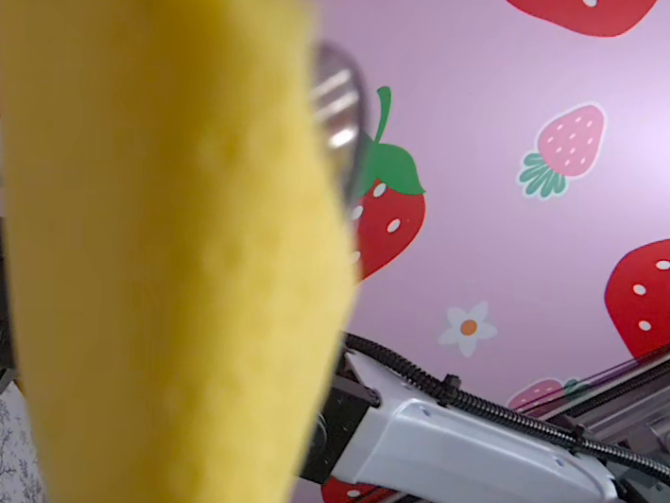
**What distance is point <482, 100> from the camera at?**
703 mm.

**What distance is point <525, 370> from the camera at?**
830 mm.

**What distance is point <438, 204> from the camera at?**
732 mm.

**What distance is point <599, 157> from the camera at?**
753 mm.

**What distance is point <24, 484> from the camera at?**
544 mm.

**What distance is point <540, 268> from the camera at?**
785 mm.

